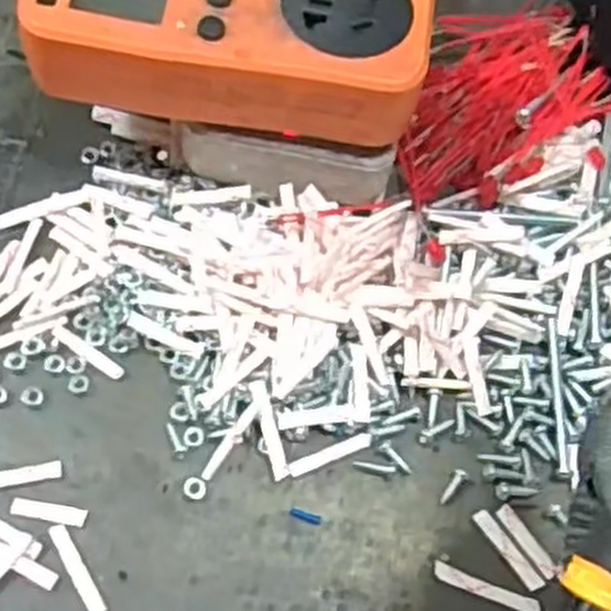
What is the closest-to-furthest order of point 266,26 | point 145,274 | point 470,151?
point 266,26, point 145,274, point 470,151

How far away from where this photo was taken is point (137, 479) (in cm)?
28.6

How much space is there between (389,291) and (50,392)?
0.12 metres

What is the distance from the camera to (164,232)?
316mm

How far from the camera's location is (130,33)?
27.5 centimetres

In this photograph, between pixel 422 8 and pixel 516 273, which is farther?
pixel 516 273

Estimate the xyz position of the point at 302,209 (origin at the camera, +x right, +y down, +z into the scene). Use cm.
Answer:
(-0.1, -3.4, 31.6)

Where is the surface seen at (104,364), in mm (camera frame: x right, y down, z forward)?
(-70, 21, 302)

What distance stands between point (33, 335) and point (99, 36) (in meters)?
0.10

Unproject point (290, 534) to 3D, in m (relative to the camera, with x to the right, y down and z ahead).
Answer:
(-0.005, 0.075, 0.282)

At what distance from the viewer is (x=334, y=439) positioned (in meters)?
0.29

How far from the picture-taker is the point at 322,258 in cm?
30.8

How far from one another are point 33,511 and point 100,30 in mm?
152

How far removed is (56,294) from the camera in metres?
0.31

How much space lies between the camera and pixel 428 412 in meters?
0.30

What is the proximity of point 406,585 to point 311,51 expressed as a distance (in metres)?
0.17

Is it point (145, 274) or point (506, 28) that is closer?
point (145, 274)

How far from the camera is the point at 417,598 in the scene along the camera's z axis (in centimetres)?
27.4

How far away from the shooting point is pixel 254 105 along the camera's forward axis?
0.29m

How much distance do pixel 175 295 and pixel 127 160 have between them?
0.06 meters

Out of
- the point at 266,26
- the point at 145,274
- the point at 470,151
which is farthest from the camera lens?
the point at 470,151

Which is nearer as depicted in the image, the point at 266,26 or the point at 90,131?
the point at 266,26

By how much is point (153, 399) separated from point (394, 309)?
89 mm
